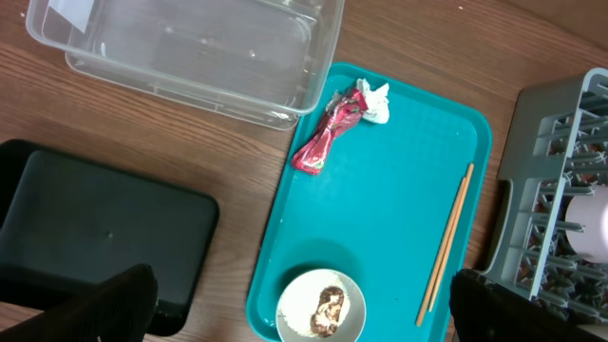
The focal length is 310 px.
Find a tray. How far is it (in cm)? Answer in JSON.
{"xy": [357, 222], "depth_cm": 46.4}
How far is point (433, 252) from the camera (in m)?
0.482
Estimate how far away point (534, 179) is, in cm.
44.3
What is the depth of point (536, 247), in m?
0.414
